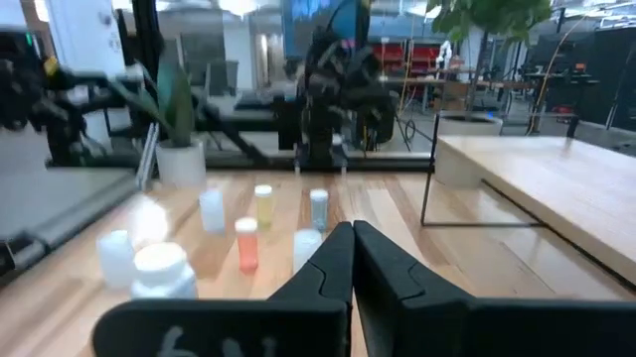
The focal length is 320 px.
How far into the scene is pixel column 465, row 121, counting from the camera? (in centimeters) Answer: 71.5
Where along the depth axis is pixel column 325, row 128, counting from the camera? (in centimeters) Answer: 72.2
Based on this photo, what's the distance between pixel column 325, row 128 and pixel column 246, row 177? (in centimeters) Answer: 20.8
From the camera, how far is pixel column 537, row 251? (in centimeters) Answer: 44.9
